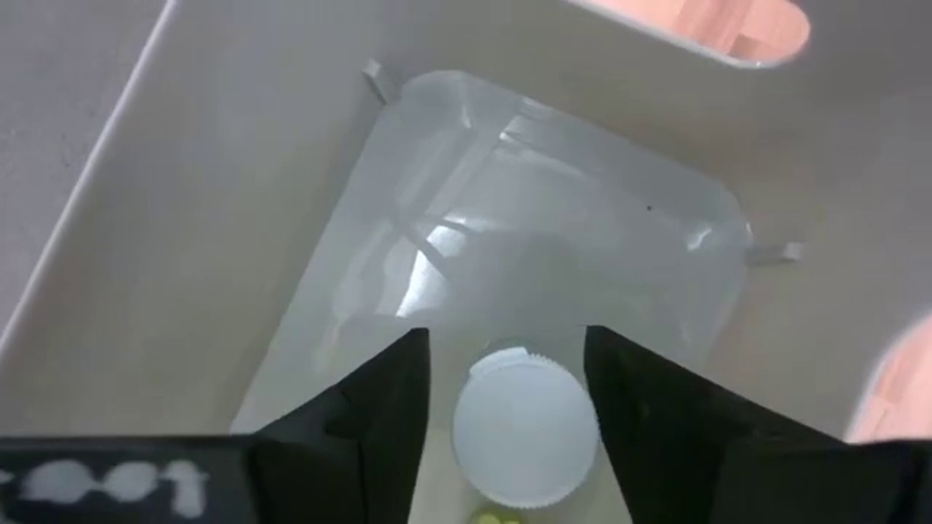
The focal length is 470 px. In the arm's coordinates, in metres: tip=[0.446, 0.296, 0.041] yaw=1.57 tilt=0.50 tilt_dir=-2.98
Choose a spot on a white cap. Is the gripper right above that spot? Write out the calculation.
White cap: pixel (526, 424)
Spot straight below the gripper: (513, 349)
Offset right in the image ≈ 0.002 m
Offset up in the image ≈ -0.012 m
Image right, in the arm's axes = (cos(yaw), sin(yaw)) = (cos(1.57), sin(1.57)) = (0.001, 1.000)
Image up, in the arm's axes = (-sin(yaw), cos(yaw)) = (-1.000, 0.001)
Move = offset right × image right + offset up × image up = 0.002 × (0.001, 1.000) + (-0.012) × (-1.000, 0.001) = (0.012, 0.002) m
Goal = tip + move = (0.446, 0.296) + (0.012, 0.002) = (0.458, 0.298) m
Distance to move = √(0.012² + 0.002²) = 0.012 m
Lined up (within 0.02 m)? 0.012 < 0.02, so yes
